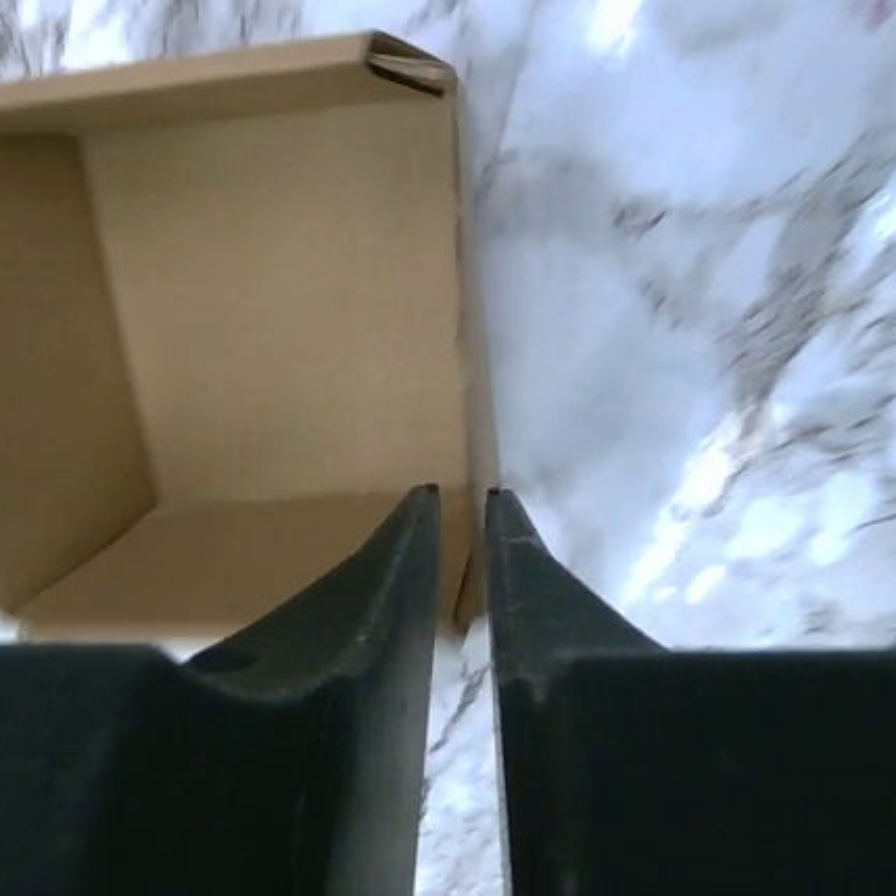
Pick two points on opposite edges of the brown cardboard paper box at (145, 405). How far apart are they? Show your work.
Real size ≈ 11.1 cm
Endpoints: (112, 70), (168, 637)
Size in the image = √((168 - 112)² + (637 - 70)²) = 570 px
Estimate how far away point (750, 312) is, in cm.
20.3
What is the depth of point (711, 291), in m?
0.203
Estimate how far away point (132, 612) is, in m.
0.178
